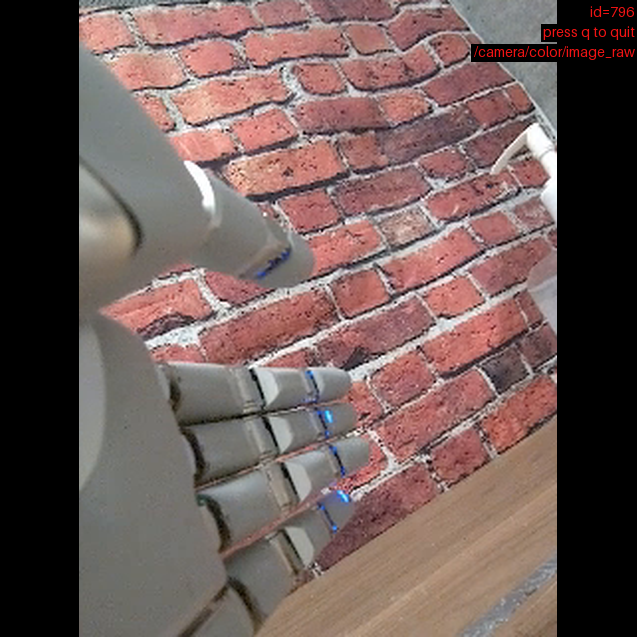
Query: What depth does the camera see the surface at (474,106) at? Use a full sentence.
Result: The depth at the surface at (474,106) is 0.903 metres.
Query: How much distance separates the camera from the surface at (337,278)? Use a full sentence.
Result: The distance between the lens and the surface at (337,278) is 0.660 metres.
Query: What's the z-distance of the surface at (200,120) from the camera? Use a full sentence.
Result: The depth of the surface at (200,120) is 0.680 metres.
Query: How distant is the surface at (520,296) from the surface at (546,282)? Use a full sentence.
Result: The real-world distance between the surface at (546,282) and the surface at (520,296) is approximately 0.499 metres.
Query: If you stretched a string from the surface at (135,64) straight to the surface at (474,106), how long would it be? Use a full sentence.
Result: A straight line from the surface at (135,64) to the surface at (474,106) would be 0.550 metres long.
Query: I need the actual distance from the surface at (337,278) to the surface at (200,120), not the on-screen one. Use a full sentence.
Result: In the real scene, the surface at (337,278) and the surface at (200,120) are separated by 0.288 metres, point to point.
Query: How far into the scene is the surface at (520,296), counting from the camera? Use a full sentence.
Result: The range from the camera to the surface at (520,296) is 0.752 metres.
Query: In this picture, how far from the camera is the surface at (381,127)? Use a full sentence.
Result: The distance between the camera and the surface at (381,127) comes out to 0.816 metres.
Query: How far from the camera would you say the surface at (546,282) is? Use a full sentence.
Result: From the viewpoint of this photo, the surface at (546,282) is 0.286 metres away.
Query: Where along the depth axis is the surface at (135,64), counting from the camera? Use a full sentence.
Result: The range from the camera to the surface at (135,64) is 0.685 metres.
